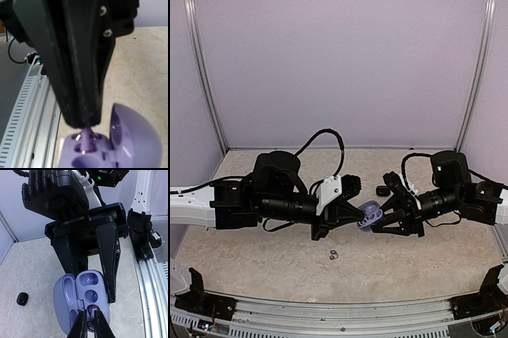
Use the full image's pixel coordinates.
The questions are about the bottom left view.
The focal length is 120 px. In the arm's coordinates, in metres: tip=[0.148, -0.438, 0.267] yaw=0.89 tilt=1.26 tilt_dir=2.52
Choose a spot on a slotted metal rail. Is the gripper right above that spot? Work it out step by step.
Slotted metal rail: at (161, 292)
Spot straight below the gripper: (92, 319)
Error right in the picture ≈ 0.177 m
Error up in the picture ≈ 0.114 m
Picture right, in the arm's axes = (cos(yaw), sin(yaw)) = (cos(0.89), sin(0.89)) = (0.629, 0.777)
Picture up, in the arm's axes = (-sin(yaw), cos(yaw)) = (-0.777, 0.629)
Move = error right × picture right + error up × picture up = 0.177 × (0.629, 0.777) + 0.114 × (-0.777, 0.629) = (0.023, 0.209) m
Target = tip + move = (0.148, -0.438) + (0.023, 0.209) = (0.171, -0.229) m
Length of the move = √(0.023² + 0.209²) = 0.210 m
Lined up (within 0.02 m)? 0.210 ≥ 0.02, so no
